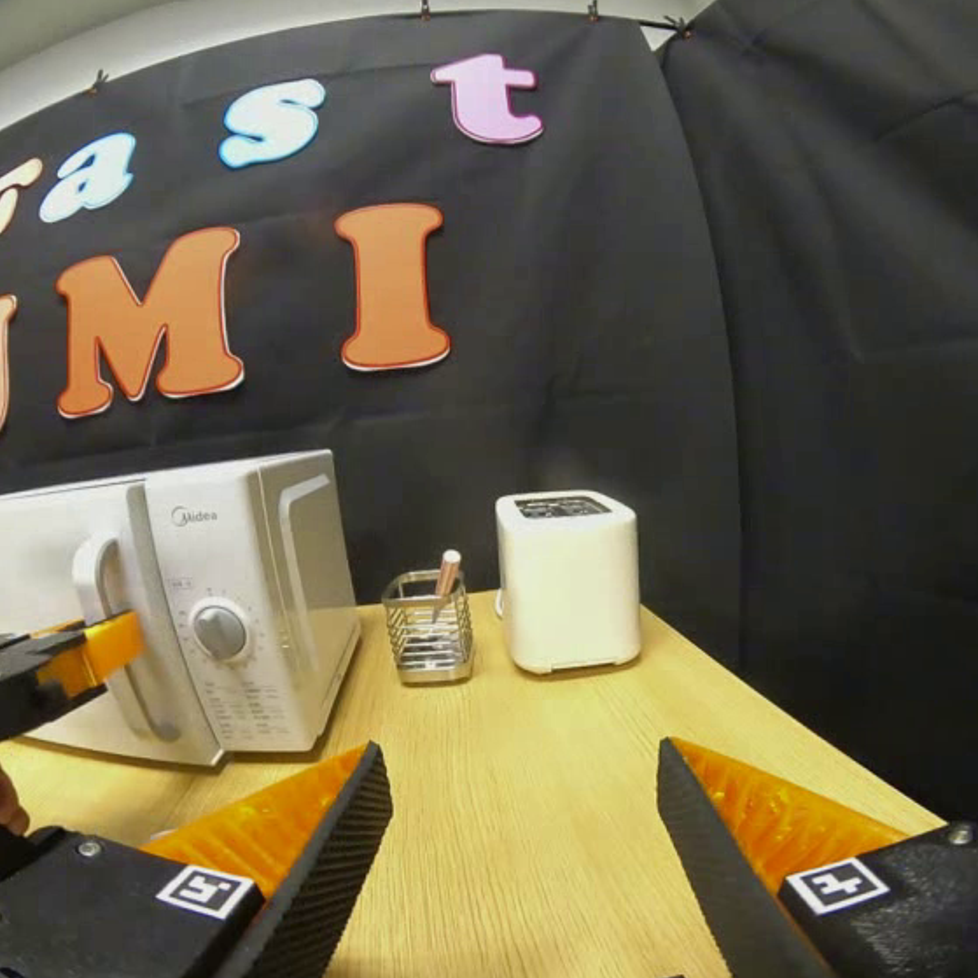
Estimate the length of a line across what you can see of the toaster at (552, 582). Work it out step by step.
Actual size: about 11.8 cm
Edge pixels: (501, 586), (638, 576)
Size in the image = sqrt((638 - 501)^2 + (586 - 576)^2) = 137 px
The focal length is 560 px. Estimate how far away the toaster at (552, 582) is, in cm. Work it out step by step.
Distance from the camera = focal length * actual size / size in the image = 560 * 11.8 / 137 = 48.2 cm
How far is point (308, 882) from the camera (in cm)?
7.8
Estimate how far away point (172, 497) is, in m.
0.310
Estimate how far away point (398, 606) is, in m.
0.488
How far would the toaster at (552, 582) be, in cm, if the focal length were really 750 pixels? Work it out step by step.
Distance from the camera = focal length * actual size / size in the image = 750 * 11.8 / 137 = 64.6 cm
